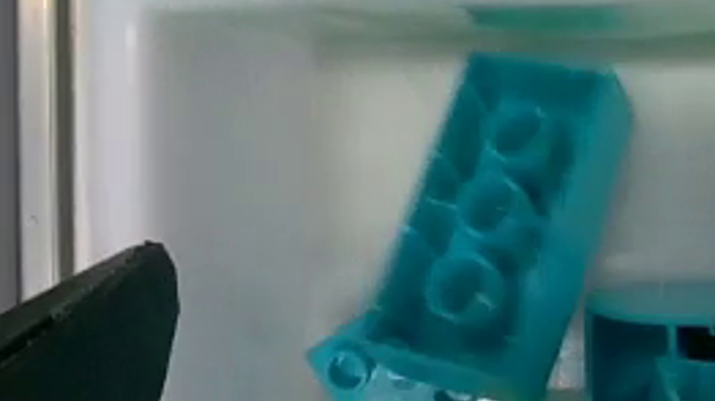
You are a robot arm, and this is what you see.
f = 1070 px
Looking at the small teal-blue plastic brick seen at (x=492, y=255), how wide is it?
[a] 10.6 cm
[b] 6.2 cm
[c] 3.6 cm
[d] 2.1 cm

[c]

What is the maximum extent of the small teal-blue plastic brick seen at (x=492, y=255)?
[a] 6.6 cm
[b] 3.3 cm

[a]

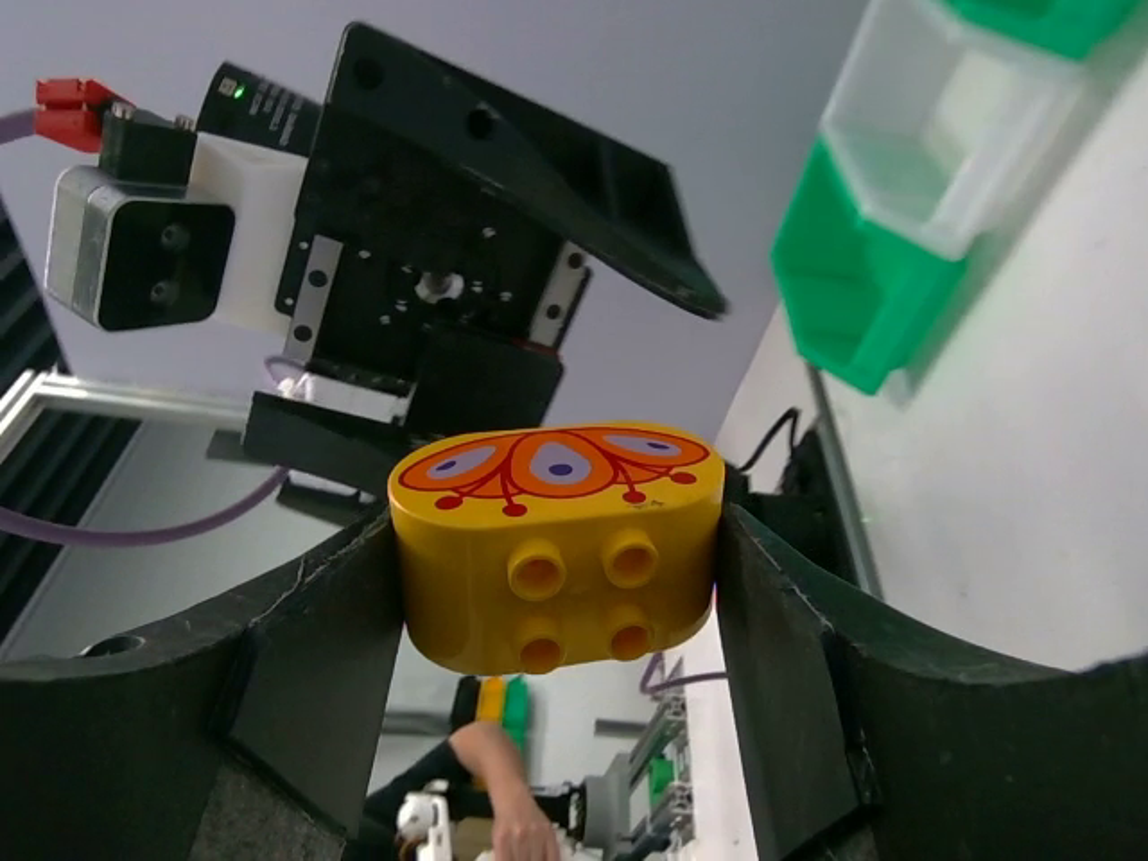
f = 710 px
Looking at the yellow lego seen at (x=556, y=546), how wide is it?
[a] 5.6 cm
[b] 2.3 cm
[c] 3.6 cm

[a]

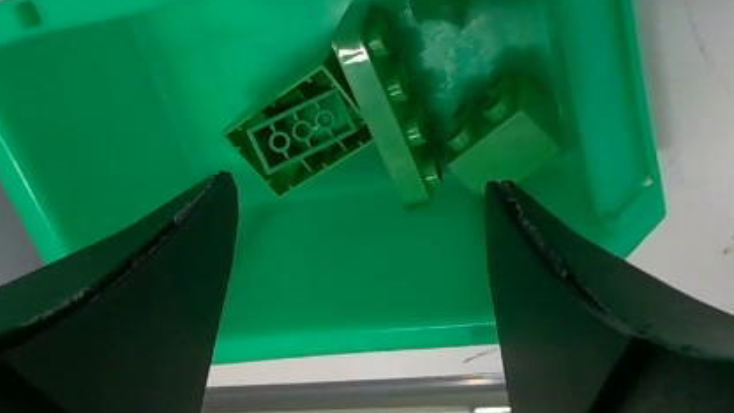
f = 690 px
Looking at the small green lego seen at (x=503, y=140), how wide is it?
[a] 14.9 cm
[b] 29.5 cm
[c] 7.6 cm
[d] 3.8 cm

[d]

